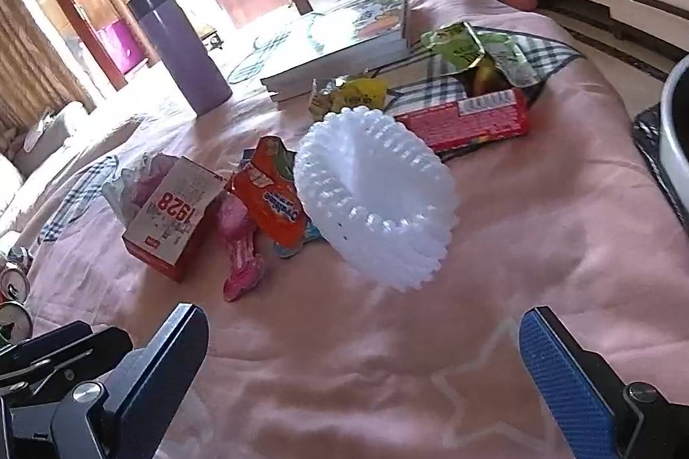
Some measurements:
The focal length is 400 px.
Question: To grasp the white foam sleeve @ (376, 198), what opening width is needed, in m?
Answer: 0.056 m

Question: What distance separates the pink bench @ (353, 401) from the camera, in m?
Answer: 0.155 m

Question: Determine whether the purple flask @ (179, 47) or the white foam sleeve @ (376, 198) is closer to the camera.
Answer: the white foam sleeve

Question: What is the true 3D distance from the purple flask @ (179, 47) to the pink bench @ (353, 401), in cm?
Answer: 48.2 cm

